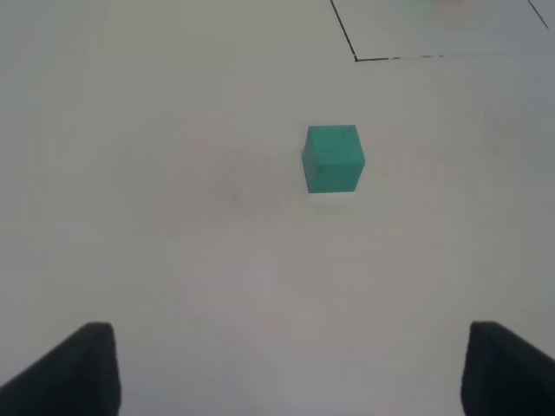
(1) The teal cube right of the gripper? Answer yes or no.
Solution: yes
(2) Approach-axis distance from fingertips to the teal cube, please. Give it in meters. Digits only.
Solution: 0.280
